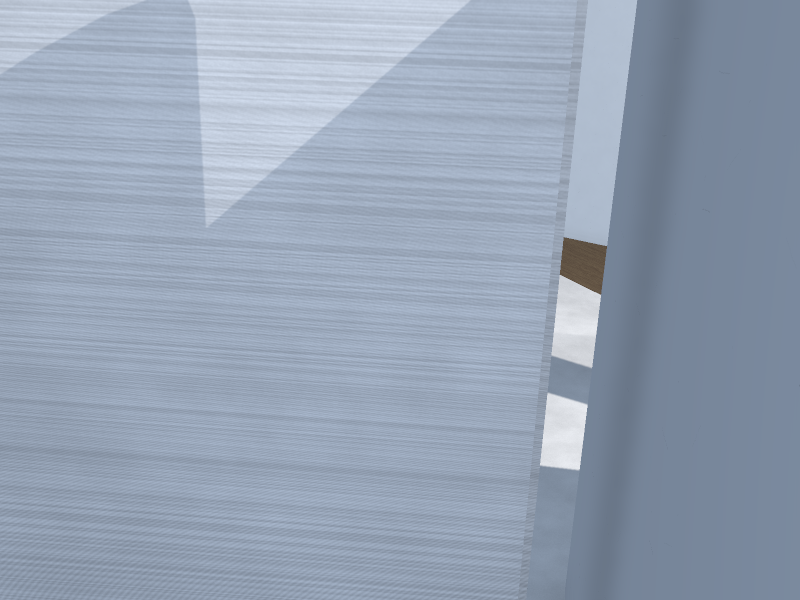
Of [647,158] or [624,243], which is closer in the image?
[647,158]

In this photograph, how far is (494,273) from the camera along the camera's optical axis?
267mm

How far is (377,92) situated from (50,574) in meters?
0.21

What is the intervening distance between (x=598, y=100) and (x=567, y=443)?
130.29 inches

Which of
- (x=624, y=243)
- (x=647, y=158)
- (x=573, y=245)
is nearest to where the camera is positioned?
(x=647, y=158)

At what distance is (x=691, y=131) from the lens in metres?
0.22

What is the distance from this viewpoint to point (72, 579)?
1.055 ft

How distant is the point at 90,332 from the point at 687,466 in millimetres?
190

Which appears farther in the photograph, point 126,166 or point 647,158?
point 647,158

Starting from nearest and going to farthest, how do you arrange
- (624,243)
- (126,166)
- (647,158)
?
(126,166) < (647,158) < (624,243)

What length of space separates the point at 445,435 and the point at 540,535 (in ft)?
1.12

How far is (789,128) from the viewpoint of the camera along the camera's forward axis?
133 millimetres

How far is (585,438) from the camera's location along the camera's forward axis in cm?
49.4

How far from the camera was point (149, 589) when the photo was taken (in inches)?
12.63

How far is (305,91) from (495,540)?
0.16 metres

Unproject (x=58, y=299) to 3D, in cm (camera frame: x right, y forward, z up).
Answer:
(-10.9, 28.1, 0.0)

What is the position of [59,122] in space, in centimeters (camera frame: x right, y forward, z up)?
(-10.0, 26.0, 5.2)

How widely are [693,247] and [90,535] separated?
9.06 inches

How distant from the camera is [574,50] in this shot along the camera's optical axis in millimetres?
247

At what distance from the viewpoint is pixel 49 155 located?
264mm

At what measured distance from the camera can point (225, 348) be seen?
0.929ft

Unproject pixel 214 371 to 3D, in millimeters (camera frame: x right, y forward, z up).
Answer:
(-60, 286, -23)
